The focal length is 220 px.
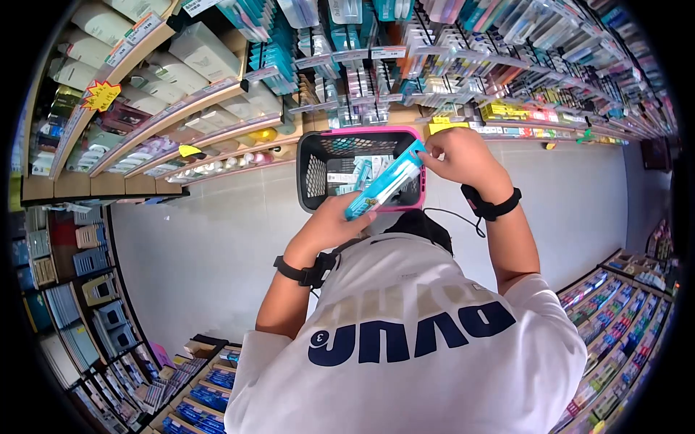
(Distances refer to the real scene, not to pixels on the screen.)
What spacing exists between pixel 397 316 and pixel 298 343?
12.2cm

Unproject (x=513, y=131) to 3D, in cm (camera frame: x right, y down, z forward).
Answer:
(112.1, -52.6, 114.1)

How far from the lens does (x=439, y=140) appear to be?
1.080 feet

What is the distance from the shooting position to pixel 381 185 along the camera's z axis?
1.251ft

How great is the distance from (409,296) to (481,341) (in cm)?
11.4

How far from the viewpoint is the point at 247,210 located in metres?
1.630

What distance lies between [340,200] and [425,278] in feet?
0.598

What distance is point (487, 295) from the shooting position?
237 millimetres

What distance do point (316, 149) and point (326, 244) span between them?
2.822 ft

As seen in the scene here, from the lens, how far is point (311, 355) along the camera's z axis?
205mm

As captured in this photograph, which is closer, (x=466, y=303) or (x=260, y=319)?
(x=466, y=303)

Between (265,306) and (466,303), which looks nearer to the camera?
(466,303)

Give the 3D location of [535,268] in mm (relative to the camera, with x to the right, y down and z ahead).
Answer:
(337, 107, 286)

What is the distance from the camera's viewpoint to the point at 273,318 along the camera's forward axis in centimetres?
34.5

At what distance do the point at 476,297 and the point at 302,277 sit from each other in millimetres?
271

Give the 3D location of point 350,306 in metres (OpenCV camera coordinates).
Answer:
(0.002, 0.125, 0.268)

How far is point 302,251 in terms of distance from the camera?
1.169 ft

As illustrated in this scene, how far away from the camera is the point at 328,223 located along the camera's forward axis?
1.176ft

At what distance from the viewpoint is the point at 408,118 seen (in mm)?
1163

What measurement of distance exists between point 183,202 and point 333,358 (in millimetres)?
2081
